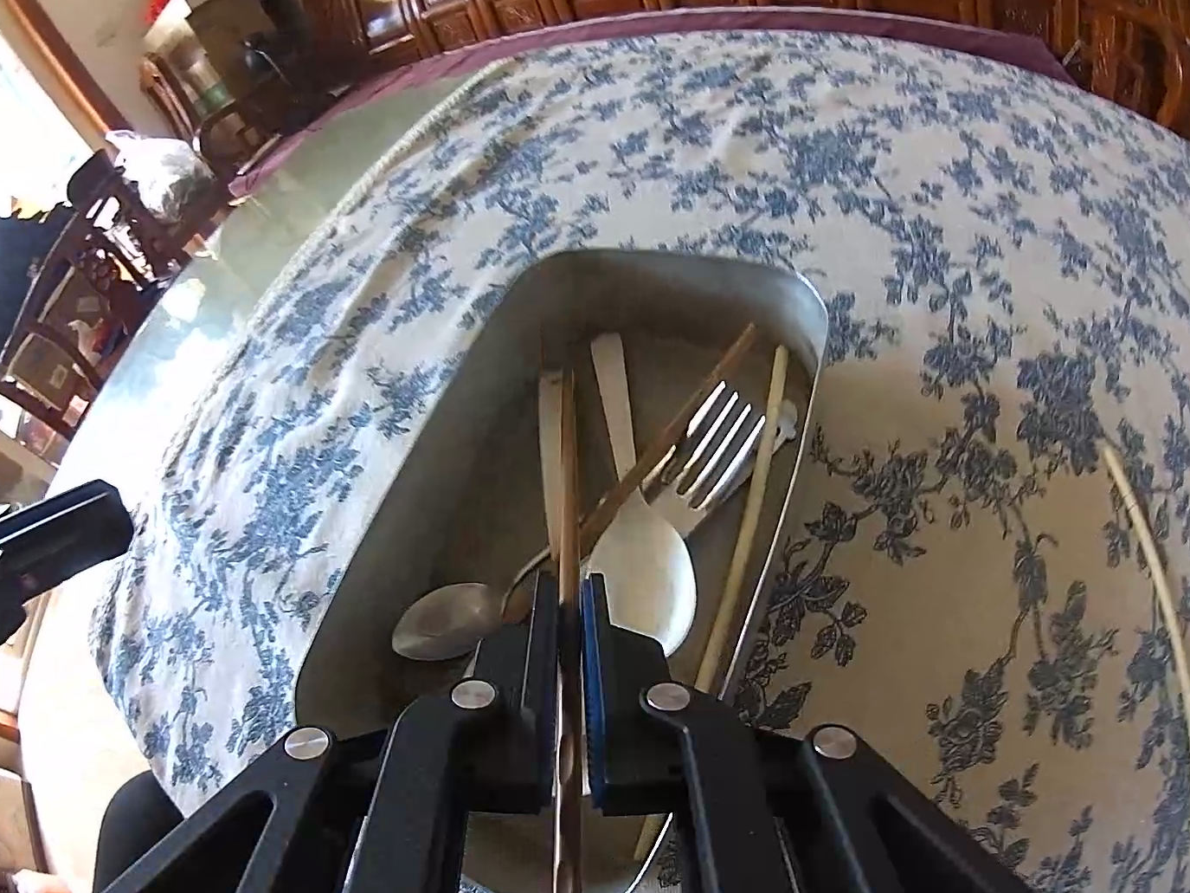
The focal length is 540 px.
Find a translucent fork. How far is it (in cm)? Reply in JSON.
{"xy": [709, 463], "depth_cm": 17.4}
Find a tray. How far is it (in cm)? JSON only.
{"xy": [459, 514], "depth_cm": 20.6}
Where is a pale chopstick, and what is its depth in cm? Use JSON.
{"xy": [723, 619], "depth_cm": 16.7}
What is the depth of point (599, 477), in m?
0.201
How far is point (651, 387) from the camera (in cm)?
22.2
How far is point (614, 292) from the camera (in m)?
0.215
